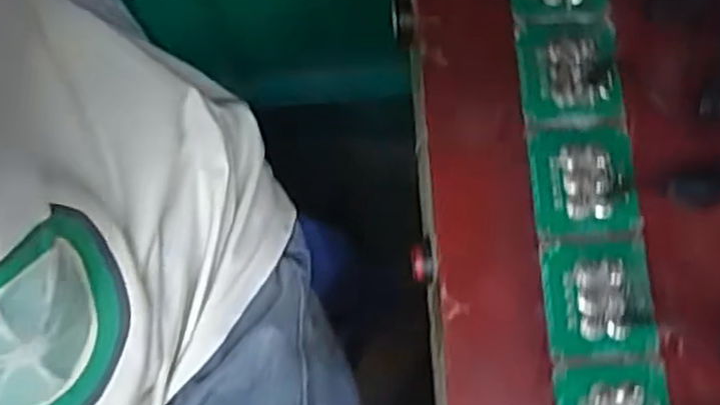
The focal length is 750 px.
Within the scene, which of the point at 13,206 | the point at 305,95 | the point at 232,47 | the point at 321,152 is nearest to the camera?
the point at 13,206

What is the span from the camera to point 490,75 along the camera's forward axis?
1.542ft

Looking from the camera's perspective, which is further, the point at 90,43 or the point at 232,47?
the point at 232,47

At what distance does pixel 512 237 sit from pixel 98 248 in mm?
242

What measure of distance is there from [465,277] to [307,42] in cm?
44.0

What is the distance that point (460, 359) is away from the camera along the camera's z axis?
1.418 feet

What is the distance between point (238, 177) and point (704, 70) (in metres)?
0.308

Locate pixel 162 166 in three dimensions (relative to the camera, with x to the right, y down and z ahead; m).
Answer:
(-0.123, -0.023, 0.472)

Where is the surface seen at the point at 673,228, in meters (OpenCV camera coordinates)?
(0.189, 0.016, 0.445)

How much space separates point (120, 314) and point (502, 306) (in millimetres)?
228

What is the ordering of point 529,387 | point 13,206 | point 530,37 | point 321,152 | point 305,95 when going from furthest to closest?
point 321,152, point 305,95, point 530,37, point 529,387, point 13,206

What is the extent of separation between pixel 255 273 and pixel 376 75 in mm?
430

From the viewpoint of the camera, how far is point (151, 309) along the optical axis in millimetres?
466

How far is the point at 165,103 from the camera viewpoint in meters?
0.464

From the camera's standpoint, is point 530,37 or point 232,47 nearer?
point 530,37

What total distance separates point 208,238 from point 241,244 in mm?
26

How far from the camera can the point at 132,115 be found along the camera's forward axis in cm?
45.1

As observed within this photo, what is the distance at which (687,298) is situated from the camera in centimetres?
43.4

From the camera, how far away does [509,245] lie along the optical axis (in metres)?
0.445

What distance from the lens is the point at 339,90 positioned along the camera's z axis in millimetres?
929

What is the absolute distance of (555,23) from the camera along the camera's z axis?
47.6cm

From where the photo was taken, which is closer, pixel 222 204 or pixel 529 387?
pixel 529 387

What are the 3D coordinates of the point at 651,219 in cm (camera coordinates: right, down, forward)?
(17.6, 1.0, 44.8)
